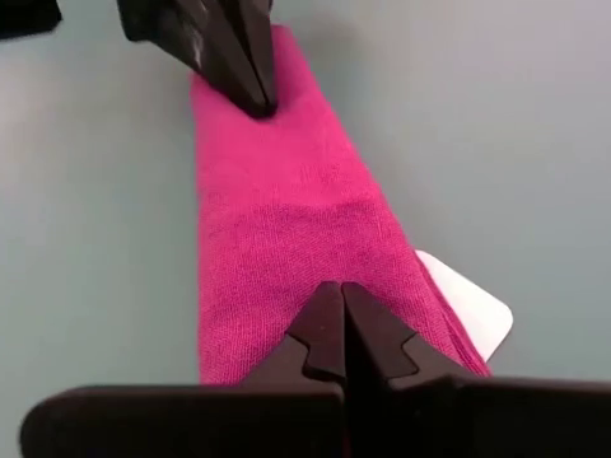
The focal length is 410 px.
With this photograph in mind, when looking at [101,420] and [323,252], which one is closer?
[101,420]

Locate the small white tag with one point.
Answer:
(467,303)

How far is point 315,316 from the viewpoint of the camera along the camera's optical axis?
0.082m

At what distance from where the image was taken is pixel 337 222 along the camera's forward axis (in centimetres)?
13.1

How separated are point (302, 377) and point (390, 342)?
0.062ft

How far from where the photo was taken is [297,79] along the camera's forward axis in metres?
0.177

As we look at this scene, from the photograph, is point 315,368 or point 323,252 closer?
point 315,368

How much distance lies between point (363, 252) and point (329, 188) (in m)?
0.028

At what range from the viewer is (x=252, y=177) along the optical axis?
144 millimetres

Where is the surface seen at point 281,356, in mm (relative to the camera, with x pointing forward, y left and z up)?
(65, 4, -20)

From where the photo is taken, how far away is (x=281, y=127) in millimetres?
161

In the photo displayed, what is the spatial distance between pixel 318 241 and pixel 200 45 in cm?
10.1

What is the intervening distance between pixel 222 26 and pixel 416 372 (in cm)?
15.3

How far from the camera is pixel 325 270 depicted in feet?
0.401

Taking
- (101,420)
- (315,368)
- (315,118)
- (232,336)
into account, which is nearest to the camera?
(101,420)

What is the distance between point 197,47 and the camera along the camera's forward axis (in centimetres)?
17.0

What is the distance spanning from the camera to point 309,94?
0.560 ft

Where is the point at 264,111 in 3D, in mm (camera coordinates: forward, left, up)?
(164, 17, 47)
